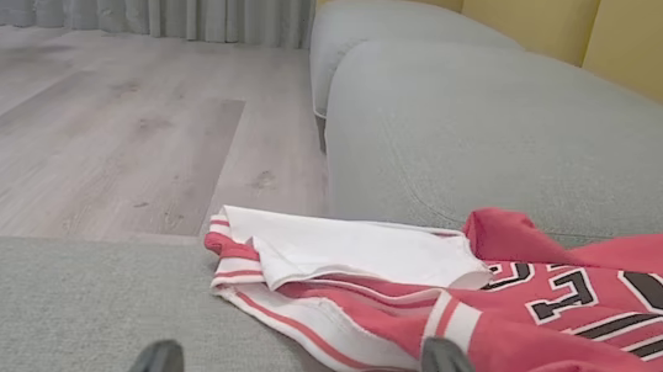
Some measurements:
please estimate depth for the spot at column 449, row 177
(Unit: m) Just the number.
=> 0.63
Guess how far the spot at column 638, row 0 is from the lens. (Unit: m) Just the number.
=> 1.39
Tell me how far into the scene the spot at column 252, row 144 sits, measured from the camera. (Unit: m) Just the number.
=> 1.84
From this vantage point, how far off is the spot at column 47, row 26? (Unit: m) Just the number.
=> 3.49
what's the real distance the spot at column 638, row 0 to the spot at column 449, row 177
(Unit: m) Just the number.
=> 1.00
